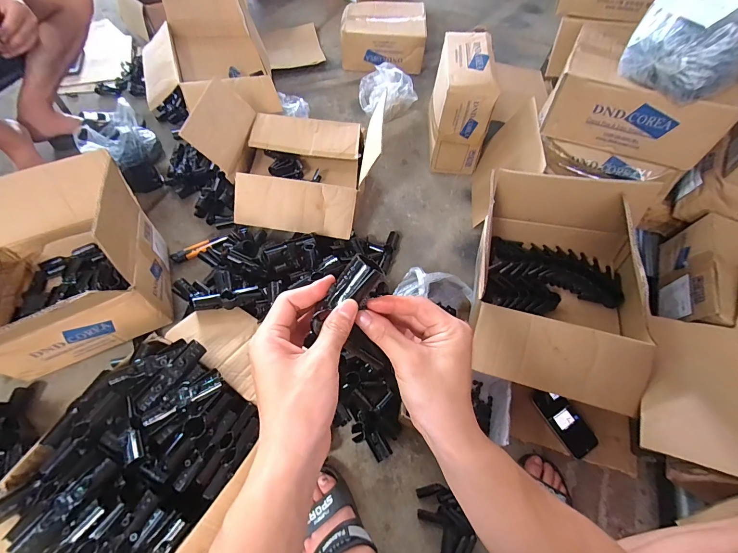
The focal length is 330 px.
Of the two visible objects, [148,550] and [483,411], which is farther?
[483,411]

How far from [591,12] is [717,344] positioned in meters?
0.820

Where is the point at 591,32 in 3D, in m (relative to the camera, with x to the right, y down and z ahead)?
(0.560, -0.613, 0.839)

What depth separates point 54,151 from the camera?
1.089 metres

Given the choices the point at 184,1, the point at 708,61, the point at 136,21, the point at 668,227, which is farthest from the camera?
the point at 136,21

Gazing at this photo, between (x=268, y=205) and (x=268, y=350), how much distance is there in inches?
26.94

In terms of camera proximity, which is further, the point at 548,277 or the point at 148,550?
the point at 548,277

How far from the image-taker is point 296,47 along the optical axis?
1422 mm

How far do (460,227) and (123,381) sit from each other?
891 mm

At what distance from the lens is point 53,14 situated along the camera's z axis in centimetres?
90.0

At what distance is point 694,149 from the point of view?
0.715 m

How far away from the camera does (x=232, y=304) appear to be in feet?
2.340

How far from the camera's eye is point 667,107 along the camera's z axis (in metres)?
0.668

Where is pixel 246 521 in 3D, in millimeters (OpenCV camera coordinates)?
(-76, 151, 206)

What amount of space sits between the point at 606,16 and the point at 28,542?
4.906 ft

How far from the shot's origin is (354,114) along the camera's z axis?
50.03 inches

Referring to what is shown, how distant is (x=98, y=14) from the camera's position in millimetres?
1527

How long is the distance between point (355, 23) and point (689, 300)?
143.7 centimetres

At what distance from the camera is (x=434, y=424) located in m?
0.263

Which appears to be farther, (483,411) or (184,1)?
(184,1)

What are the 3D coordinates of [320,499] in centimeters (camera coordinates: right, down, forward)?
(-8.8, 40.7, 61.0)

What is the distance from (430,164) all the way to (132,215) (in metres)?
0.860

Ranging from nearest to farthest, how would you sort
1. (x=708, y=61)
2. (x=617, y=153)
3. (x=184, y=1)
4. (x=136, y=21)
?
(x=708, y=61) < (x=617, y=153) < (x=184, y=1) < (x=136, y=21)
